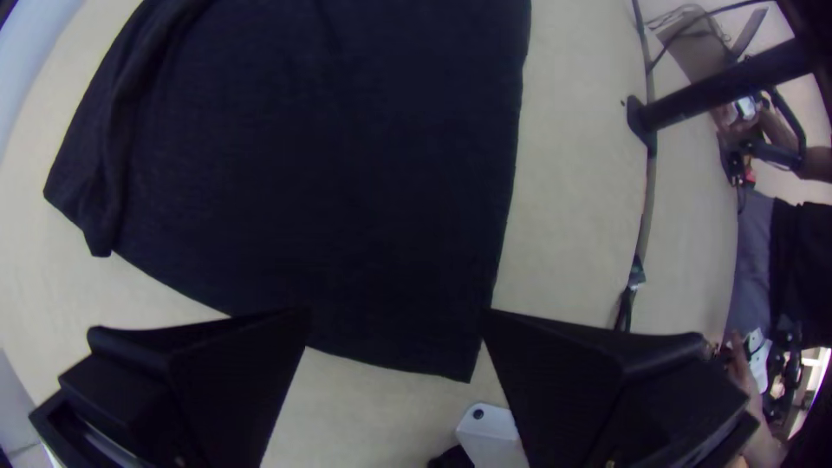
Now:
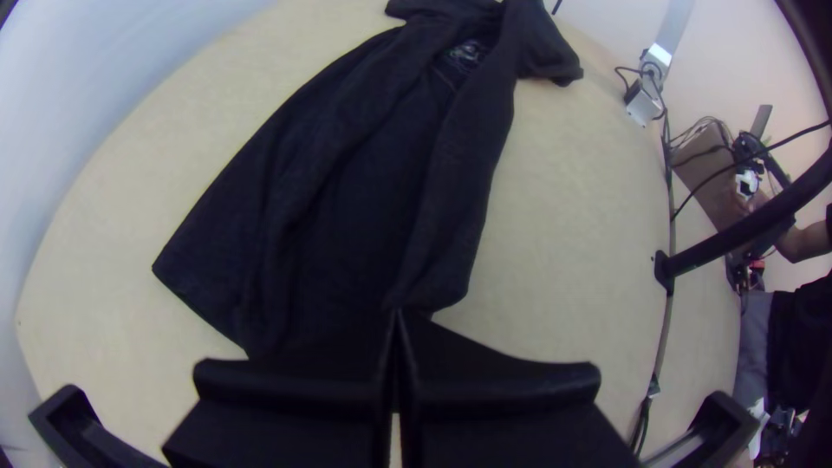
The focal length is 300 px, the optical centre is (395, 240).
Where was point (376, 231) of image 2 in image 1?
[213, 77]
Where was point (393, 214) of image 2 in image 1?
[234, 54]
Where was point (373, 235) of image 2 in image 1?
[209, 82]
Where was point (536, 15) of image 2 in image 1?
out of view
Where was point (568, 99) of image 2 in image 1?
out of view
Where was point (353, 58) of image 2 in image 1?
out of view
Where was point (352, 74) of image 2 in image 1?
out of view
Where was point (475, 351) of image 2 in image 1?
on the gripper
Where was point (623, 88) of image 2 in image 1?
out of view
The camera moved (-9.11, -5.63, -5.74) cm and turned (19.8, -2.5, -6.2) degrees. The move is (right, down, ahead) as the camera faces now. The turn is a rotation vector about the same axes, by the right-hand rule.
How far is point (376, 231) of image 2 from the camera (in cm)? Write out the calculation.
Same point in image 1: (213, 77)
Lens distortion: too large to triangulate
Estimated depth ≈ 24.7 cm
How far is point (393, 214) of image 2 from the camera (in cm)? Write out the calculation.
Same point in image 1: (234, 54)
Lens distortion: too large to triangulate
Estimated depth ≈ 25.5 cm
